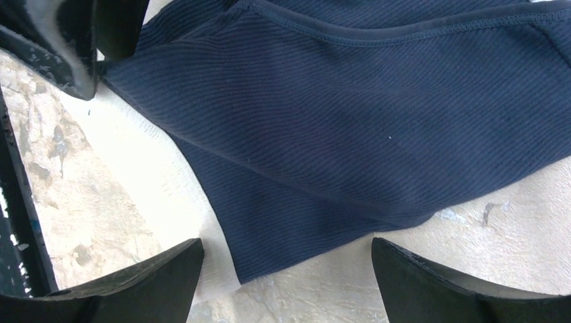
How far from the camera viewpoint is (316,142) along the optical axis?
0.133 m

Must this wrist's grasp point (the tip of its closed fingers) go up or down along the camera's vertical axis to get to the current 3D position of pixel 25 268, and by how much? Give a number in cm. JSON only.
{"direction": "down", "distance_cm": 2.9}

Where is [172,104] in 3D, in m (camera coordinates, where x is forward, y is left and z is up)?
(0.108, 0.044, 0.022)

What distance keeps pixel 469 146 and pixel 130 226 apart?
0.188 m

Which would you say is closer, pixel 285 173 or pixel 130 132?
pixel 285 173

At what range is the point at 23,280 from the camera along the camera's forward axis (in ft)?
0.596

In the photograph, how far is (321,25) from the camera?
0.137m

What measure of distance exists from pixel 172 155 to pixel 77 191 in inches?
2.88

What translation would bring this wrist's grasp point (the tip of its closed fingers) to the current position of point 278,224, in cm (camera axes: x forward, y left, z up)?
(0.7, 0.4, 0.5)

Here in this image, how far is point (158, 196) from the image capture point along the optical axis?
0.160 meters

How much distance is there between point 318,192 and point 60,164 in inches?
6.16

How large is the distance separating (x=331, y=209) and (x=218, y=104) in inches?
2.99

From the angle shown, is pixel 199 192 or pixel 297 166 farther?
pixel 199 192

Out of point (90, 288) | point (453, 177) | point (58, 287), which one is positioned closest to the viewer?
point (90, 288)

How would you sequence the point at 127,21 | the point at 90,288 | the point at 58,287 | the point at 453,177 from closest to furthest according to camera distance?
the point at 90,288
the point at 127,21
the point at 453,177
the point at 58,287

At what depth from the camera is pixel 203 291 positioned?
15.8 cm

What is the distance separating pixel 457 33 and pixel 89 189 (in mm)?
215

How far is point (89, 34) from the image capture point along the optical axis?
8.4 centimetres

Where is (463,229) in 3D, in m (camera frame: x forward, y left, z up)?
(0.149, -0.089, -0.033)

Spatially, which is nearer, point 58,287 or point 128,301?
point 128,301

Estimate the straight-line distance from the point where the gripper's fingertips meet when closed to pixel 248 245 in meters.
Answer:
0.023

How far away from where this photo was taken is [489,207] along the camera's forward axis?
14.6 cm

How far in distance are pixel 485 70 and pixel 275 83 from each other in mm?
98

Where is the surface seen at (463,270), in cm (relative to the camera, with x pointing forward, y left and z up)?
(15.1, -9.0, -5.5)

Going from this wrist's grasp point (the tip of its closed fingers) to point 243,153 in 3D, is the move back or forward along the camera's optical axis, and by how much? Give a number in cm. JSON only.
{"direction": "back", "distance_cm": 2.8}

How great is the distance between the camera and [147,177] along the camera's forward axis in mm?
159

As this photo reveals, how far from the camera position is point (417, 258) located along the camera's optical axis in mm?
99
